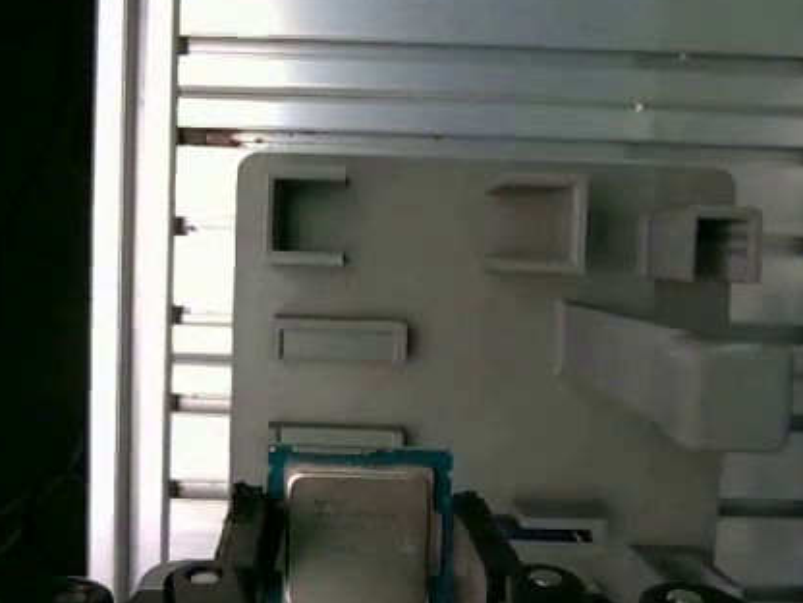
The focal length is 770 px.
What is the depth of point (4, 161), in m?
1.18
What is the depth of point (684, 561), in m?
0.33
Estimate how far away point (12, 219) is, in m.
1.19
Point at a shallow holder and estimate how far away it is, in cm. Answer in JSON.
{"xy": [697, 242], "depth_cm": 32.1}
